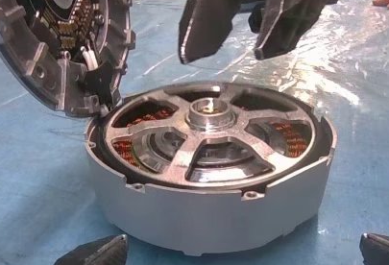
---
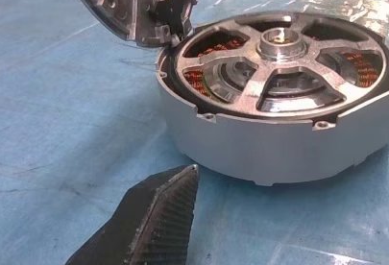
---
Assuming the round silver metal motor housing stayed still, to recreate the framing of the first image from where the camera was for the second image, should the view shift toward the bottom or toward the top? toward the top
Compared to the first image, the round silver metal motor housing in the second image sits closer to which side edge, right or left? right
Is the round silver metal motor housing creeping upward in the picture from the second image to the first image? no
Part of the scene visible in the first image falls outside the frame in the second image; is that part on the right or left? right
